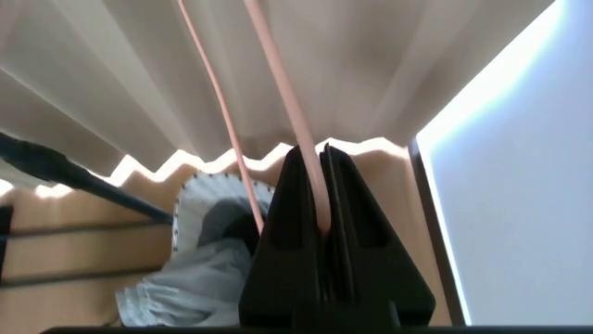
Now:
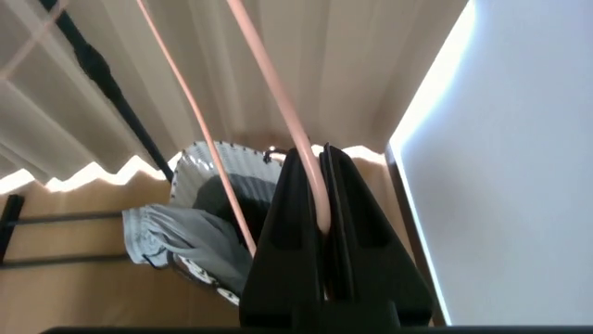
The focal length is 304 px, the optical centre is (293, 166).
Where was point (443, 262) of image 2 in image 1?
[473, 282]
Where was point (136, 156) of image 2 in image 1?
[130, 156]
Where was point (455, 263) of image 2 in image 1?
[489, 290]
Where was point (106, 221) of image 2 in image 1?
[105, 233]
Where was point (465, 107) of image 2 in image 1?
[528, 130]
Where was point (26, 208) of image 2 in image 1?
[16, 218]
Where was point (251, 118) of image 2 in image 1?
[259, 116]
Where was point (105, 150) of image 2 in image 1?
[93, 155]
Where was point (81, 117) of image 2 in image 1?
[58, 130]
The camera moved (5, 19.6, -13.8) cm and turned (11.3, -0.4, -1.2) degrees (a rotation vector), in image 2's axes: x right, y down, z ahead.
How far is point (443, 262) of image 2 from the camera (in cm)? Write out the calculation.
Match in image 1: (473, 282)
Lens distortion: small
Corrected for the turn = (473, 282) rotated by (-11.3, 0.4, 1.2) degrees = (492, 362)
Parallax in y = 362 - 262 = 100 px
Pixels from centre = 362 - 166 = 196 px
Depth = (focal length · move down - pixels from centre · move ahead) / parallax = (304 · 19.6 - 196 · (-13.8)) / 100 = (5958.4 - (-2704.8)) / 100 = 8663.2 / 100 = 86.6 cm
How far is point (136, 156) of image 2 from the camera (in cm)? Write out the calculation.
Match in image 1: (130, 156)
Lens distortion: small
Corrected for the turn = (130, 156) rotated by (-11.3, 0.4, 1.2) degrees = (130, 213)
Parallax in y = 213 - 156 = 57 px
Pixels from centre = 213 - 166 = 47 px
Depth = (focal length · move down - pixels from centre · move ahead) / parallax = (304 · 19.6 - 47 · (-13.8)) / 57 = (5958.4 - (-648.6)) / 57 = 6607 / 57 = 115.9 cm
